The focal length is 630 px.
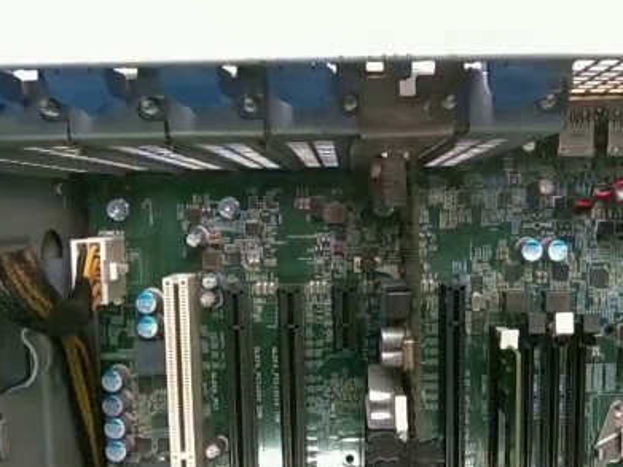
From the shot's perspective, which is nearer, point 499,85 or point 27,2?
point 27,2

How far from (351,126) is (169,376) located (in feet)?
0.455

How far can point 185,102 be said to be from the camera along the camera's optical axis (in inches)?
4.93

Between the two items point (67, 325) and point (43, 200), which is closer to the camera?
point (67, 325)

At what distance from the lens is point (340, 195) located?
0.785 feet

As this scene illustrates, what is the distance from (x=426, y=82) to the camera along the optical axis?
0.128 meters

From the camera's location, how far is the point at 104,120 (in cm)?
13.3

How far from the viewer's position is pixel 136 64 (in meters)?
0.093

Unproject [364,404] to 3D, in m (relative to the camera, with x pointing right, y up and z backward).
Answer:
(0.021, -0.067, -0.241)

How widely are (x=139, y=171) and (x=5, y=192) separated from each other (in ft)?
0.157

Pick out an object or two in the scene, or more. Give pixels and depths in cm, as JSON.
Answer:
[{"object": "green motherboard", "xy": [528, 219], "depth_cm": 23.5}]

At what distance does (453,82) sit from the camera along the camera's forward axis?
12.7cm

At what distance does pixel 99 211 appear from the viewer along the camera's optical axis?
9.67 inches

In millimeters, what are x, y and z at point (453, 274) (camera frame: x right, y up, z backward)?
(55, -16, -237)

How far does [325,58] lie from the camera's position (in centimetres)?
9.0

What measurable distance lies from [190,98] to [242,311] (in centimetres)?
12.8

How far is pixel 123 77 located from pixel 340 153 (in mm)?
67

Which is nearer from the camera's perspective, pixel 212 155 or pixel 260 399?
pixel 212 155
